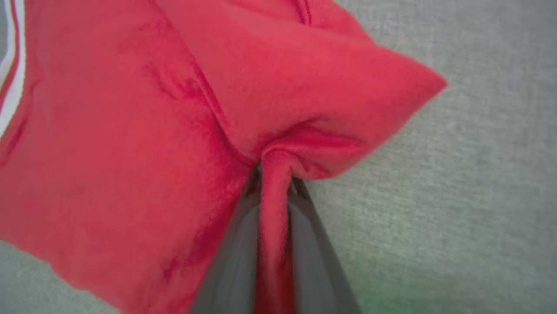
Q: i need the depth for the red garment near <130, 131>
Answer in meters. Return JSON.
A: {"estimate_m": 0.105}
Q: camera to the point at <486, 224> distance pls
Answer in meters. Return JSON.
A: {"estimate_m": 0.081}
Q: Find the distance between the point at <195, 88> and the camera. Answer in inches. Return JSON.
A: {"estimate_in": 4.1}
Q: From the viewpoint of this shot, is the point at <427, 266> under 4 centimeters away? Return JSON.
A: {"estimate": false}
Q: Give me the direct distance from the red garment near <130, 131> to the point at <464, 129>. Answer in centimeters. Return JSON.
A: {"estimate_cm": 15.3}
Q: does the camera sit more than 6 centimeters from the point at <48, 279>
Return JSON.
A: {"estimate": true}
